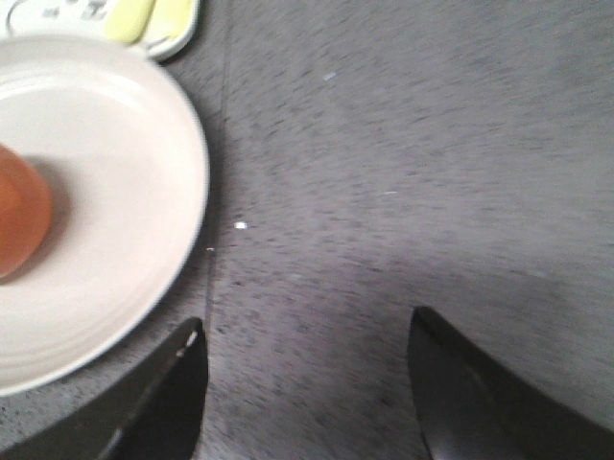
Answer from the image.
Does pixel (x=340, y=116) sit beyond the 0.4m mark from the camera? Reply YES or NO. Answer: NO.
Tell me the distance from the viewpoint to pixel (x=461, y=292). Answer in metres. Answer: 0.235m.
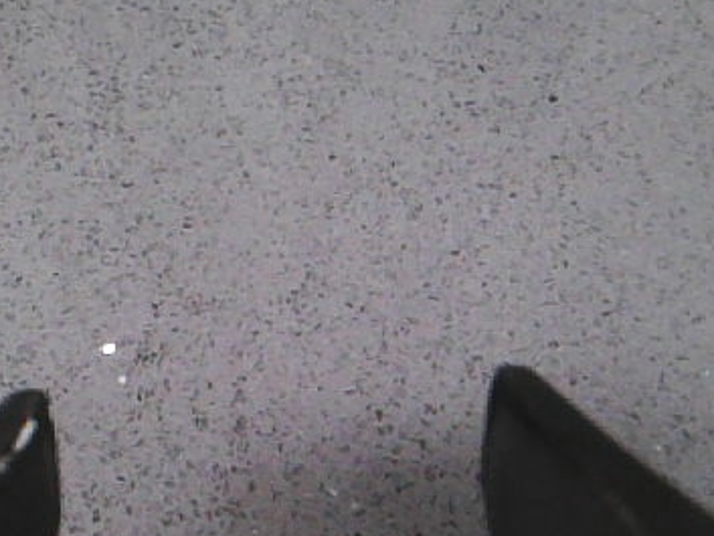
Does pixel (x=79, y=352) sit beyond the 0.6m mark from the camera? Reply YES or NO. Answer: NO.
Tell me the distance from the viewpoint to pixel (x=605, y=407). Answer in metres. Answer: 0.310m.
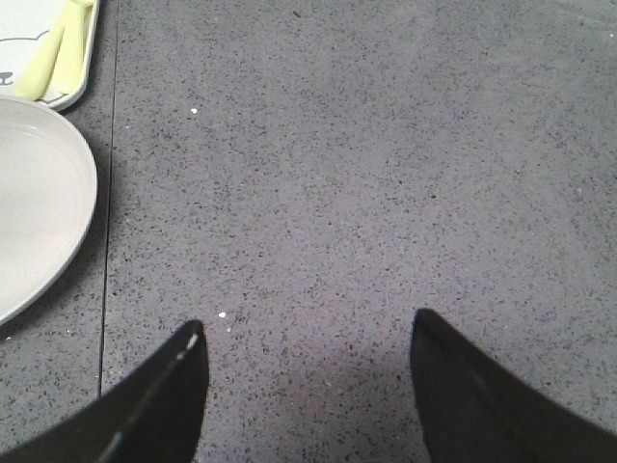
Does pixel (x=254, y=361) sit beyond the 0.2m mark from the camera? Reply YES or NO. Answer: YES.
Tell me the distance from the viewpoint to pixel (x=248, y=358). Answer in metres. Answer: 0.289m.
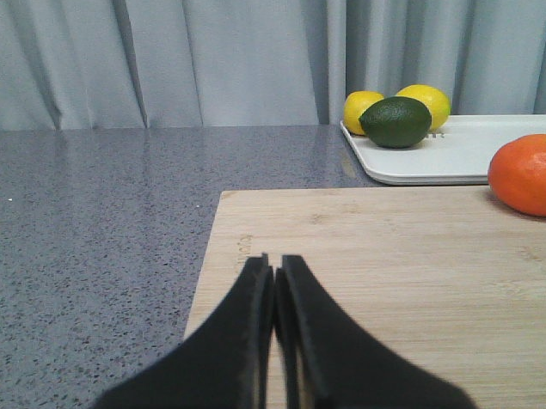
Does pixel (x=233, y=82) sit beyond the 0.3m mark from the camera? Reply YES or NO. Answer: YES.
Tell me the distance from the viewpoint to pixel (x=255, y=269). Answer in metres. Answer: 0.109m.
